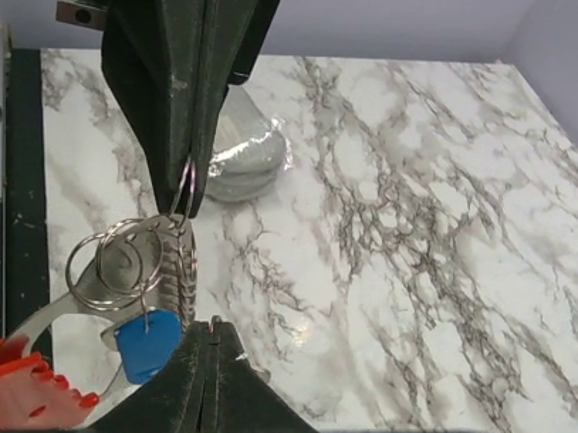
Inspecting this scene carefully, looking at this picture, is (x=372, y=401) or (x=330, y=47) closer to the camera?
(x=372, y=401)

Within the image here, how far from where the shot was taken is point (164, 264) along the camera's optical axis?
0.167 m

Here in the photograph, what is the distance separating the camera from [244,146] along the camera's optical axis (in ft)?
1.851

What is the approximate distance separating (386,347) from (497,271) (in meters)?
0.180

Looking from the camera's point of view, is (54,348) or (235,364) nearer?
(235,364)

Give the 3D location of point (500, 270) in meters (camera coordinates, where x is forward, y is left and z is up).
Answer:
(0.629, -0.230, -0.060)

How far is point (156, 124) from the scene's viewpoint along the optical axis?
0.581ft

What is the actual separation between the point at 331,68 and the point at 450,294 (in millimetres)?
368

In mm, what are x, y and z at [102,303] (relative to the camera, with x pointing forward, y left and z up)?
(159, 55, -26)

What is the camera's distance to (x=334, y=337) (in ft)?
1.692

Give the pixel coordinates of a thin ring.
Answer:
(188, 178)

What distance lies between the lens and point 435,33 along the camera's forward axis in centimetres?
89.0

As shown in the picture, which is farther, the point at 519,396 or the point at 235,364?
the point at 519,396

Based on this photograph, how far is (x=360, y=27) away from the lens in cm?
84.0

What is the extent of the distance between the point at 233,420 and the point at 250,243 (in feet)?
1.584

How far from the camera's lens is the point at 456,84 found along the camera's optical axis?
2.795 ft

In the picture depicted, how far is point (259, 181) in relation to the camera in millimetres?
576

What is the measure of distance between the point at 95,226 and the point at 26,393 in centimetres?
38.5
